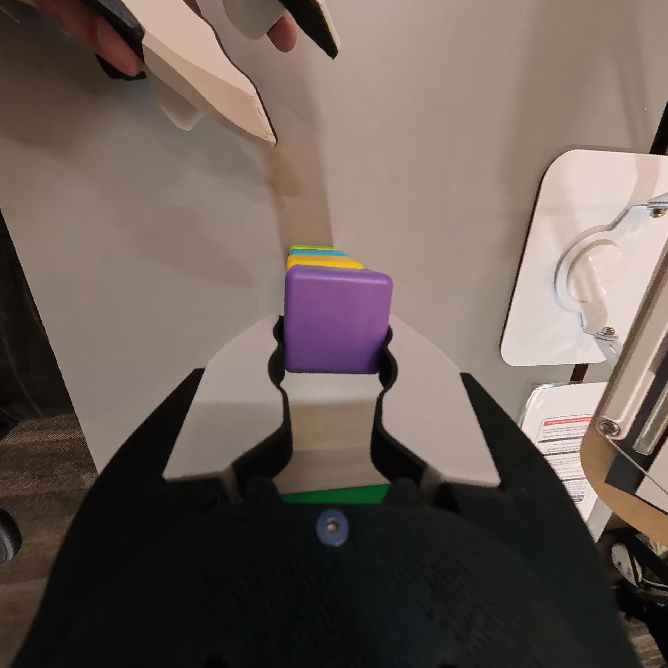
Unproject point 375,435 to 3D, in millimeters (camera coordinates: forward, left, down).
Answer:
(76, -11, 28)

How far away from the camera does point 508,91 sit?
24.2 centimetres

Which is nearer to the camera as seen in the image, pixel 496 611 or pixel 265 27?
pixel 496 611

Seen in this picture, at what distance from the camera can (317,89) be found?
8.78 inches

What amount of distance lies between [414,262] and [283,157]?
153mm

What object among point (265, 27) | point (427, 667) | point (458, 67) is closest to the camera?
point (427, 667)

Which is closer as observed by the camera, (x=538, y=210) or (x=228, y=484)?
(x=228, y=484)

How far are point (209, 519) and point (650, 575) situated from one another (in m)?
2.93

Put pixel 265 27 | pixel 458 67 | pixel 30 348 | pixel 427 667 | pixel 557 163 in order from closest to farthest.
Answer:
pixel 427 667, pixel 265 27, pixel 458 67, pixel 557 163, pixel 30 348

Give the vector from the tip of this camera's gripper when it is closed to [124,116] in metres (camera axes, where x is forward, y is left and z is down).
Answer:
(0.066, 0.158, -0.158)

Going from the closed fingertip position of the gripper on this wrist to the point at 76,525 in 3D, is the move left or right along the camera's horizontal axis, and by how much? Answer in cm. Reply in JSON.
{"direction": "left", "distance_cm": 4.9}

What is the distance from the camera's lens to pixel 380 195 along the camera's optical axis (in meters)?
0.26

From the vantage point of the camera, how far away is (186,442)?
69mm

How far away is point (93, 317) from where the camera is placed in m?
0.26

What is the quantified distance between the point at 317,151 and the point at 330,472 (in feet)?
1.17

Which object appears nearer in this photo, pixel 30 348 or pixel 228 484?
pixel 228 484

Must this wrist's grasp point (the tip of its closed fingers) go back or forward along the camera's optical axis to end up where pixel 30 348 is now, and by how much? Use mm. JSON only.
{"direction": "forward", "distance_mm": 168}

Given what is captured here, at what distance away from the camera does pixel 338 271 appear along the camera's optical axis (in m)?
0.11

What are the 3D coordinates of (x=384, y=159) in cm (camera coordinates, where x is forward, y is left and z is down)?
(24.7, -4.5, -15.4)

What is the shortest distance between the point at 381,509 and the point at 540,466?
0.04 metres

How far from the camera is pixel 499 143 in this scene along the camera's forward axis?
0.839ft

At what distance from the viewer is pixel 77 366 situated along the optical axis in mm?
271

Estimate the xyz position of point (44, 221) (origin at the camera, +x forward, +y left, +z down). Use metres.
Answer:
(0.227, 0.235, -0.091)

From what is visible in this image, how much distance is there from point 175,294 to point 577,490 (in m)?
0.64

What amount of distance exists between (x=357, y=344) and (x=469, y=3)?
297 millimetres

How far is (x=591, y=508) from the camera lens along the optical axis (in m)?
0.47

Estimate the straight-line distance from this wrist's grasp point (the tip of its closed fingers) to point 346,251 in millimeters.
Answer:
144
